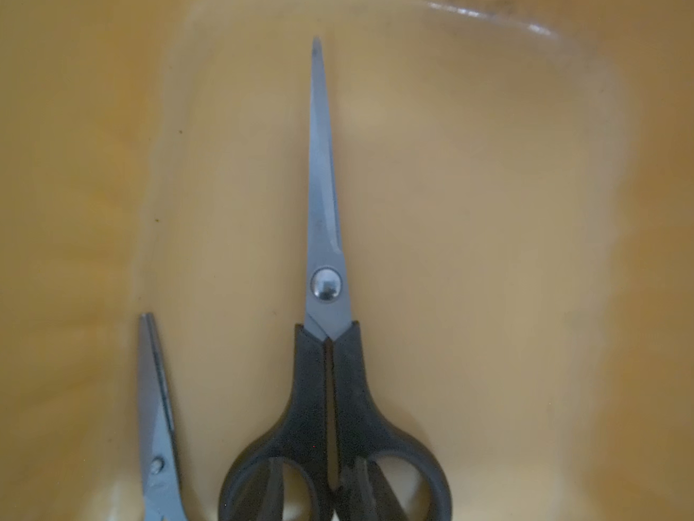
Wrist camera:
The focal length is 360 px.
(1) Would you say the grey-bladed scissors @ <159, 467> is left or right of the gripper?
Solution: Left
